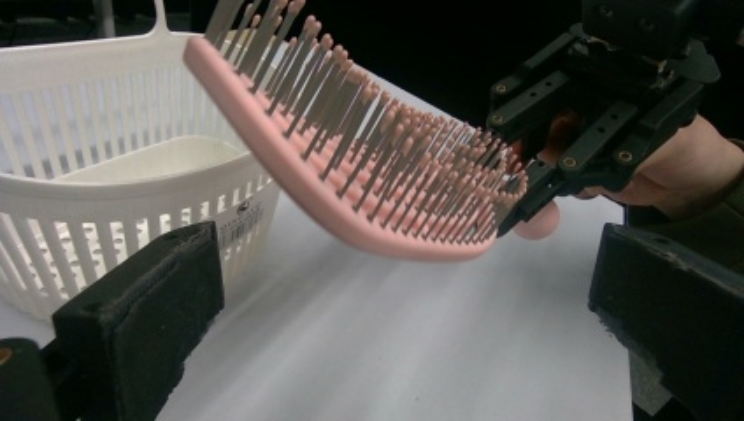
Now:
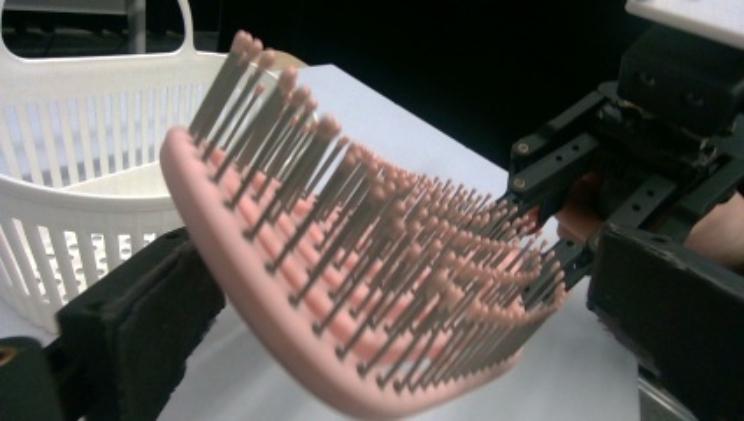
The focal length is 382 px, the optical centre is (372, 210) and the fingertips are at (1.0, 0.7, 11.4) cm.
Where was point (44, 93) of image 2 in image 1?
[16, 84]
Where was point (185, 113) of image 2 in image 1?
[164, 98]
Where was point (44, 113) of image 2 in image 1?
[19, 105]
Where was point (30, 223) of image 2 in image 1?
[19, 217]
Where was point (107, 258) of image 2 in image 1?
[102, 249]
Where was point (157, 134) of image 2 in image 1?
[138, 121]
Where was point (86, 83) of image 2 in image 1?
[59, 71]
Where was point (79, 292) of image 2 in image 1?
[77, 286]
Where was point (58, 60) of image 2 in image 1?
[27, 48]
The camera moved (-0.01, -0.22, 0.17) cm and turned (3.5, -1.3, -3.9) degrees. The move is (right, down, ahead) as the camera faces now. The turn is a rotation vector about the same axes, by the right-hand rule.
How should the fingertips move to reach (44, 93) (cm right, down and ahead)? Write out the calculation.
Same point in image 1: (16, 84)
Lens distortion: small
With the camera's turn undone = (16, 84) rotated by (-3.5, 1.3, 3.9) degrees = (47, 89)
Shift in y = 89 − 93 = -4 px, too small to triangulate
Estimated depth ≈ 17.6 cm
Right of the camera ≈ -15.3 cm
Down from the camera ≈ -5.5 cm
Offset = (right, down, depth) − fingertips = (-15.3, -5.5, 17.6) − (1.0, 0.7, 11.4) = (-16.3, -6.2, 6.2) cm
If I closed now, would that point be between the fingertips? no
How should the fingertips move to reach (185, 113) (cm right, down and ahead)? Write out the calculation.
Same point in image 1: (164, 98)
Lens distortion: small
With the camera's turn undone = (164, 98) rotated by (-3.5, 1.3, 3.9) degrees = (185, 111)
Shift in y = 111 − 113 = -2 px, too small to triangulate
Estimated depth ≈ 24.7 cm
Right of the camera ≈ -12.2 cm
Down from the camera ≈ -6.4 cm
Offset = (right, down, depth) − fingertips = (-12.2, -6.4, 24.7) − (1.0, 0.7, 11.4) = (-13.2, -7.1, 13.3) cm
If I closed now, would that point be between the fingertips? no
